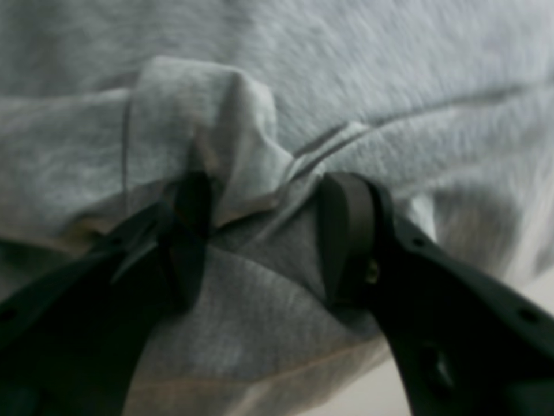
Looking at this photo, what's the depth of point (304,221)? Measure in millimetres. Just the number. 105
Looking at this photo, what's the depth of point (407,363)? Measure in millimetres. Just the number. 80
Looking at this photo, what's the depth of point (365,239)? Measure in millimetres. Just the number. 83
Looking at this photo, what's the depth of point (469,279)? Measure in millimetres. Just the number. 63
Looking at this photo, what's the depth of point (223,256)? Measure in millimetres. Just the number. 106
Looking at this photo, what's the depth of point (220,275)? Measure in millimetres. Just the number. 105
